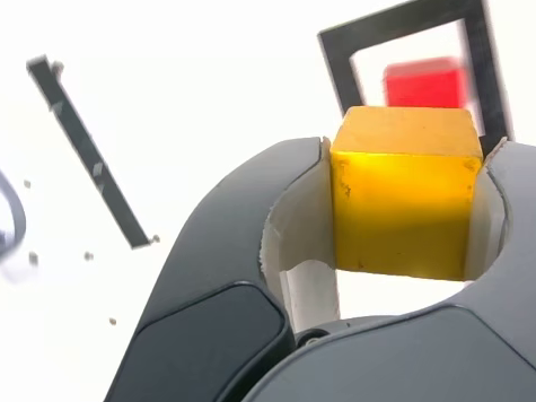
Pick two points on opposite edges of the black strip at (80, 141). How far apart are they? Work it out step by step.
Real size ≈ 14.8 cm
Edge pixels: (35, 60), (140, 247)
Apparent size = √((140 - 35)² + (247 - 60)²) = 214 px
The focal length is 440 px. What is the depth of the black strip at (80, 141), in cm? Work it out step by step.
Distance = focal length × real size / apparent size = 440 × 14.8 / 214 = 30.4 cm
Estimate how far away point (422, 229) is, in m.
0.112
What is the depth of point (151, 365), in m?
0.063
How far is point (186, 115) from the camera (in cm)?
28.9
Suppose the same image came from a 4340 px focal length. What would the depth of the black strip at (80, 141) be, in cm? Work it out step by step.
Distance = focal length × real size / apparent size = 4340 × 14.8 / 214 = 300.1 cm
